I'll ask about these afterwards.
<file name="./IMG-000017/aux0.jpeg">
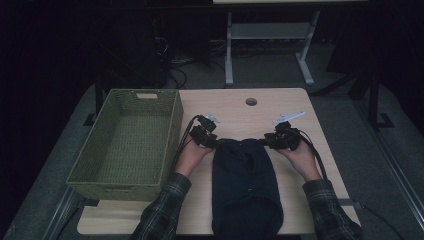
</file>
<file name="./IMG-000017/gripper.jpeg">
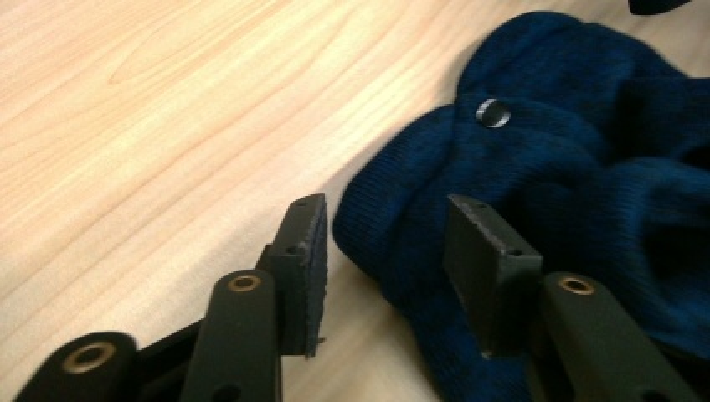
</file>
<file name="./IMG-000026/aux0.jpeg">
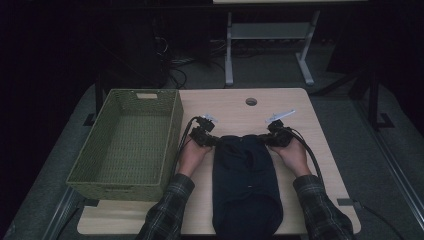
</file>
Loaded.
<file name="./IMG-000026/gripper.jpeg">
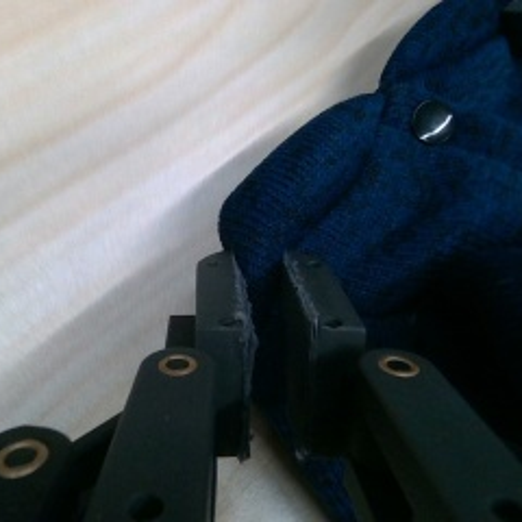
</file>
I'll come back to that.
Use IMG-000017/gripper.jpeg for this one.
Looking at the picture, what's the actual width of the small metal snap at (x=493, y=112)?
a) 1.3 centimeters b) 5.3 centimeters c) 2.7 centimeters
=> a
